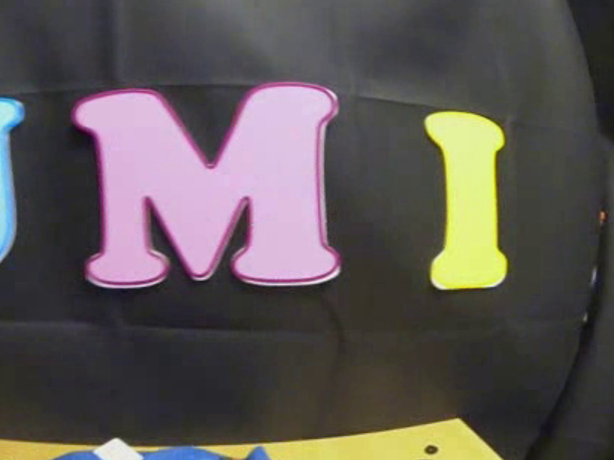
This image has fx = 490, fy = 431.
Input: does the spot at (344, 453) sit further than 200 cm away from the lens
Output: no
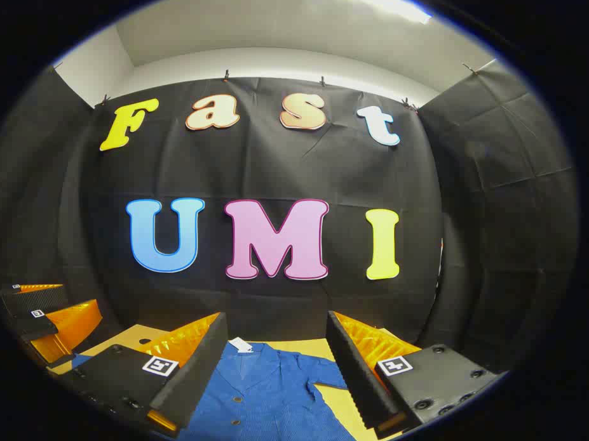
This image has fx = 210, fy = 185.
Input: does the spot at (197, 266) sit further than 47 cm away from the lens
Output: yes
